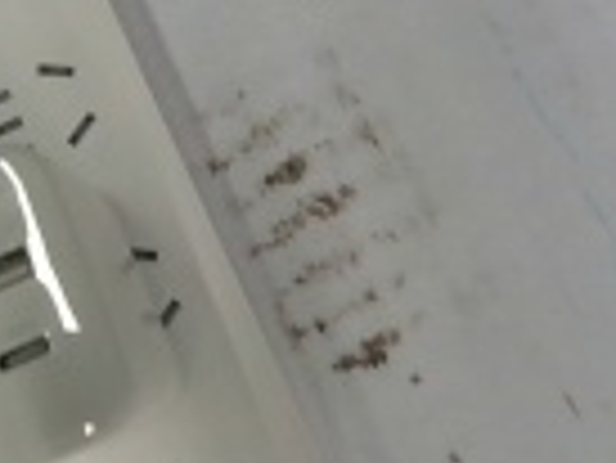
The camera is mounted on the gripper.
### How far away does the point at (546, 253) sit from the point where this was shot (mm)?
229

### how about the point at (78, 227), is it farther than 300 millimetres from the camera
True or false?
false

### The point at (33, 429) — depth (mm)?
186

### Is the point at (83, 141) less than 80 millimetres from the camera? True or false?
false

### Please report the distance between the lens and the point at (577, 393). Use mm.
225

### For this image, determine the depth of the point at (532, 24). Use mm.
236

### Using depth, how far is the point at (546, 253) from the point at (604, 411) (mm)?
37

